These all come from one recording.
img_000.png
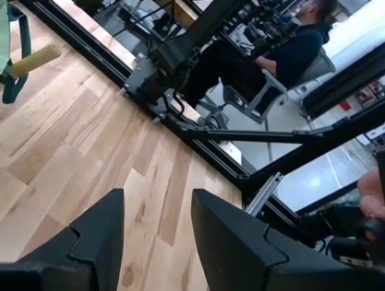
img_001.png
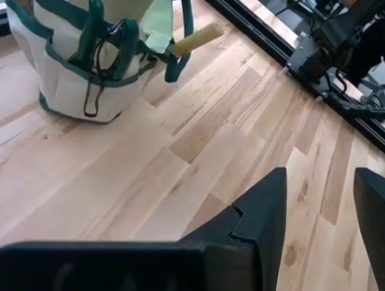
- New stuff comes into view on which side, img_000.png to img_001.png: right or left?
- Left
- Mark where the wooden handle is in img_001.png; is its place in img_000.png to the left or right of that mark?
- Left
